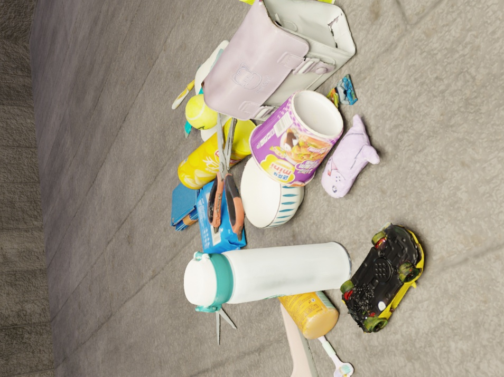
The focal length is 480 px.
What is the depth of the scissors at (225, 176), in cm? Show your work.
Opposite edges: (219, 113), (219, 228)
True size parallel to the image plane: about 19.2 cm
Apparent size = 228 - 113 = 115 px
Depth = focal length * true size / apparent size = 480 * 19.2 / 115 = 80.1 cm
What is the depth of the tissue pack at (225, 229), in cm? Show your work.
Opposite edges: (214, 180), (225, 251)
True size parallel to the image plane: about 13.6 cm
Apparent size = sqrt((225 - 214)^2 + (251 - 180)^2) = 72 px
Depth = focal length * true size / apparent size = 480 * 13.6 / 72 = 90.7 cm
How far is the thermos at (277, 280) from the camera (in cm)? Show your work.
Opposite edges: (183, 283), (351, 269)
True size parallel to the image plane: about 21.6 cm
Apparent size = sqrt((351 - 183)^2 + (283 - 269)^2) = 169 px
Depth = focal length * true size / apparent size = 480 * 21.6 / 169 = 61.3 cm
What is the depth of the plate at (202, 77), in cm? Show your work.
Opposite edges: (220, 43), (206, 140)
True size parallel to the image plane: about 18.8 cm
Apparent size = sqrt((220 - 206)^2 + (140 - 43)^2) = 98 px
Depth = focal length * true size / apparent size = 480 * 18.8 / 98 = 92.1 cm
